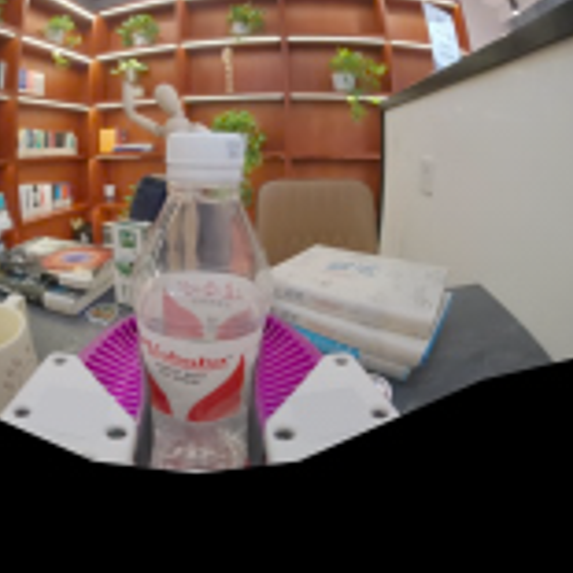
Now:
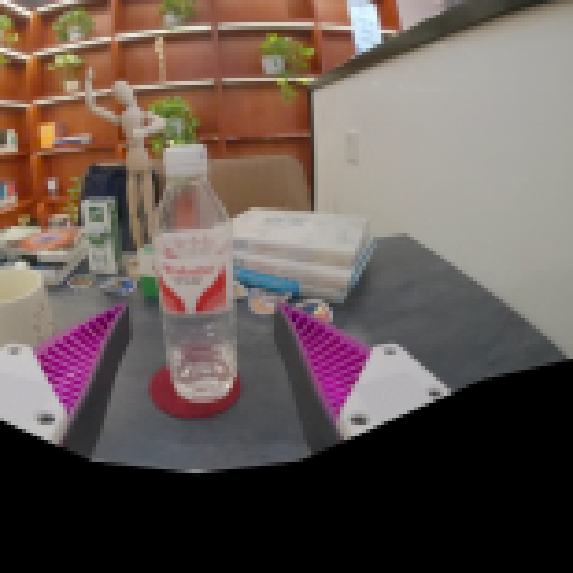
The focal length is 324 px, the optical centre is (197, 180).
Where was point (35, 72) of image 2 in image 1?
[98, 75]
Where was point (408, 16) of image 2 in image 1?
[476, 36]
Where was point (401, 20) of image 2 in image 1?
[470, 40]
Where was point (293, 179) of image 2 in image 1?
[361, 207]
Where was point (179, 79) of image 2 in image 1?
[246, 91]
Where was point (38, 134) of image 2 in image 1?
[98, 139]
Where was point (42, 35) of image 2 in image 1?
[106, 39]
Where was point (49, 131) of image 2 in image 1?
[109, 136]
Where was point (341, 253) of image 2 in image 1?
[417, 320]
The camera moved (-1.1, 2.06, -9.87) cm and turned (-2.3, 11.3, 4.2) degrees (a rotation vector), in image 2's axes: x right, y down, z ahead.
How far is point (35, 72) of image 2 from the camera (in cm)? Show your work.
Same point in image 1: (98, 75)
Lens distortion: too large to triangulate
Estimated depth ≈ 239.0 cm
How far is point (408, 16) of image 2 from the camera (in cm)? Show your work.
Same point in image 1: (476, 36)
Lens distortion: too large to triangulate
Estimated depth ≈ 193.8 cm
